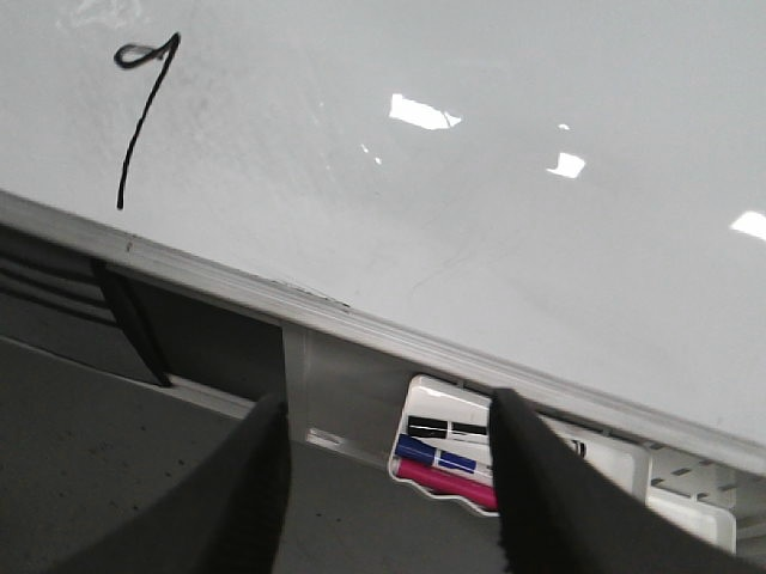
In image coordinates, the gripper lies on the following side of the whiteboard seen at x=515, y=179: left.
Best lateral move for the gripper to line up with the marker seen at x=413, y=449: right.
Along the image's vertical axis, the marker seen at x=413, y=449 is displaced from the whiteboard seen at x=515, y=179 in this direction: down.
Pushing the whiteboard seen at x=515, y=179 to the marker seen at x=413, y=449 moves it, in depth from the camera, farther
